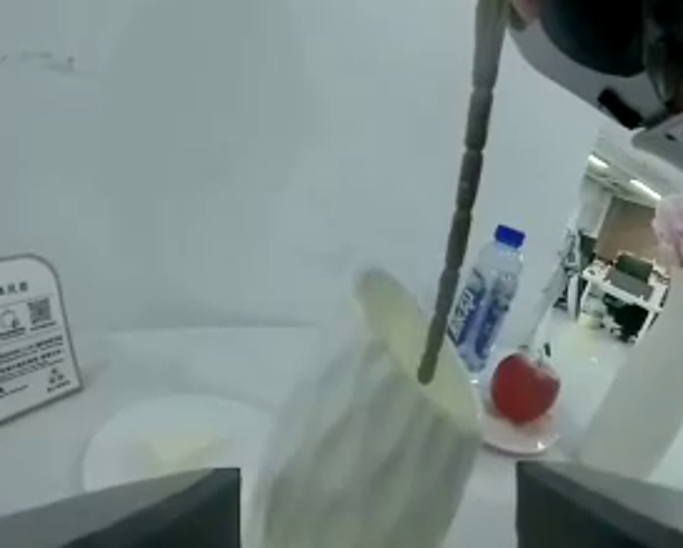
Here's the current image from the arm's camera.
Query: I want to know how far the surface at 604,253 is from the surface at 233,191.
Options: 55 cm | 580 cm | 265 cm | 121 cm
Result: 580 cm
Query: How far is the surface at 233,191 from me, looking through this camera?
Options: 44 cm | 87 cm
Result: 44 cm
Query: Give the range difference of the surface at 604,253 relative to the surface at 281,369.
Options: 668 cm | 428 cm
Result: 428 cm
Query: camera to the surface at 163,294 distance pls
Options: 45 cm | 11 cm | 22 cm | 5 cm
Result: 45 cm
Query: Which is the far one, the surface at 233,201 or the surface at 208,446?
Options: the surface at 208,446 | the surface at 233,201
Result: the surface at 233,201
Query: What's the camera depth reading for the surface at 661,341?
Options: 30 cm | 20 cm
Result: 30 cm
